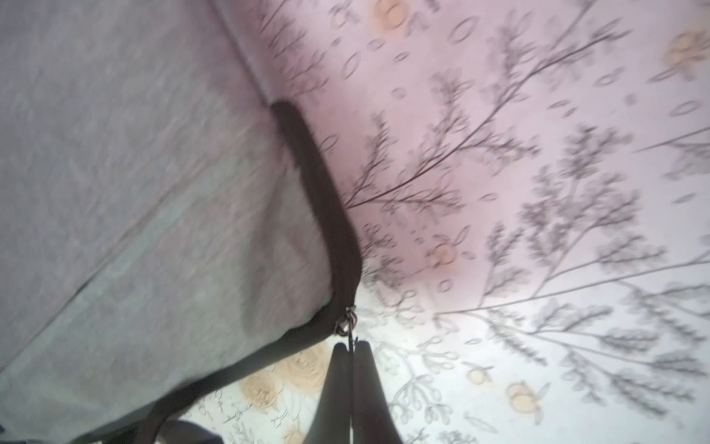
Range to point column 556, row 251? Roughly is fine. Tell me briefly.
About 0.10 m.

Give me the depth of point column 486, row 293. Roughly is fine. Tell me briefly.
0.11 m.

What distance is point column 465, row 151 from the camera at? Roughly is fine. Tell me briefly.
0.10 m or so.

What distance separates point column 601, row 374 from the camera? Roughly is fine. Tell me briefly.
I'd estimate 0.10 m.

